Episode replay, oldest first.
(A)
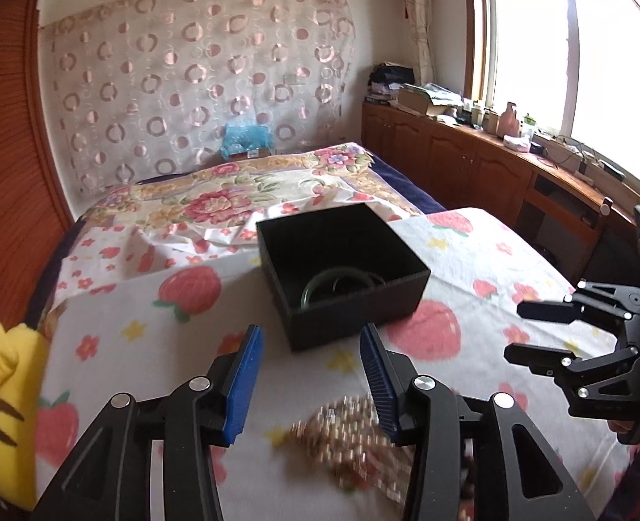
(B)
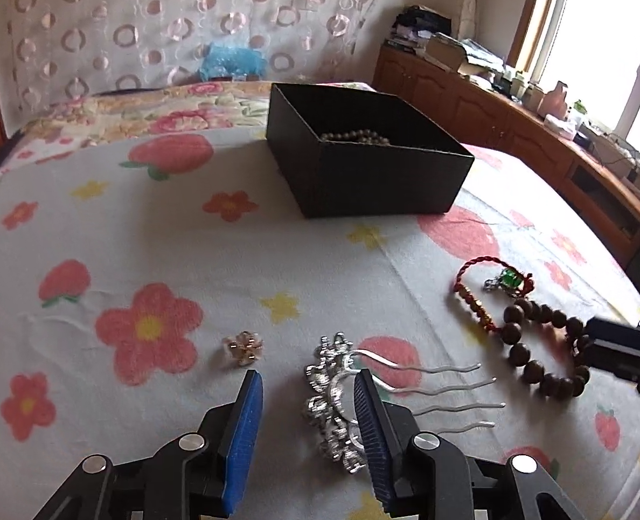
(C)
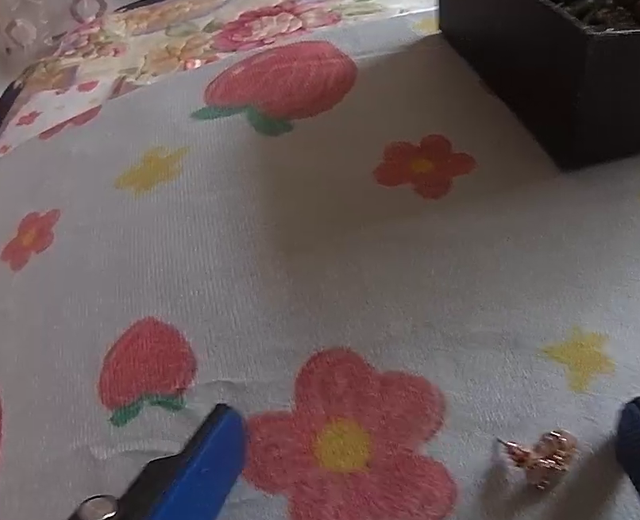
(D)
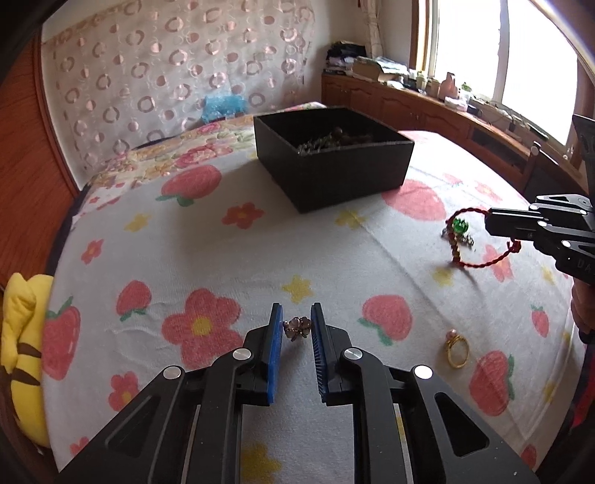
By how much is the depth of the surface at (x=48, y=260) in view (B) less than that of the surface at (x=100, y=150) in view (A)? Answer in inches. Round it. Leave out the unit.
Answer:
48
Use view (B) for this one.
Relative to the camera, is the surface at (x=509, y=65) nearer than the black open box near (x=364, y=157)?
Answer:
no
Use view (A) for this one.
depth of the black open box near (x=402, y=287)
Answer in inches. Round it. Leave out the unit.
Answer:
9
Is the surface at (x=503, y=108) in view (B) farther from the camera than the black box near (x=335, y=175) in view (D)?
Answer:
yes
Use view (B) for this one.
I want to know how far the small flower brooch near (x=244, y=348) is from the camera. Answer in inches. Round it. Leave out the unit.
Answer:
5
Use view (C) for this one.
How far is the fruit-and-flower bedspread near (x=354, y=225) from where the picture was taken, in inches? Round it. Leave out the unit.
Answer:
6
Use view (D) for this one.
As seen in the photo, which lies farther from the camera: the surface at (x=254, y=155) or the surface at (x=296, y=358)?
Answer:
surface at (x=254, y=155)
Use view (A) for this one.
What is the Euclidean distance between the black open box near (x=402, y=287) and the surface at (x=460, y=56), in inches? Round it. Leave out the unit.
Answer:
82
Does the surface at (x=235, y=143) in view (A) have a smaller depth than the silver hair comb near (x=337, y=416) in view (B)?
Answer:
no
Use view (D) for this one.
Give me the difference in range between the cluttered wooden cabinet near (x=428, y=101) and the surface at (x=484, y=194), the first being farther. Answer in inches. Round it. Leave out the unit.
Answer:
30
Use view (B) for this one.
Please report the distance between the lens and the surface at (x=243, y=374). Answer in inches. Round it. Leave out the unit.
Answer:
5
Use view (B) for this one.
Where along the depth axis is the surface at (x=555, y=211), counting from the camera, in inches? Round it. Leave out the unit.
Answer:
14
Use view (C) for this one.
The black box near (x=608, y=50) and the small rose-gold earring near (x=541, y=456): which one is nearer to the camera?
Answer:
small rose-gold earring
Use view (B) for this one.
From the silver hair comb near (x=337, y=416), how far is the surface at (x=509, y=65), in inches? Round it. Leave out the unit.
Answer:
85
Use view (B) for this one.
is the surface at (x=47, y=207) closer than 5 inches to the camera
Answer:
no
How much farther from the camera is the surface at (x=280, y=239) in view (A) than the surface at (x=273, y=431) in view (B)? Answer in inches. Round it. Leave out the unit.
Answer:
7
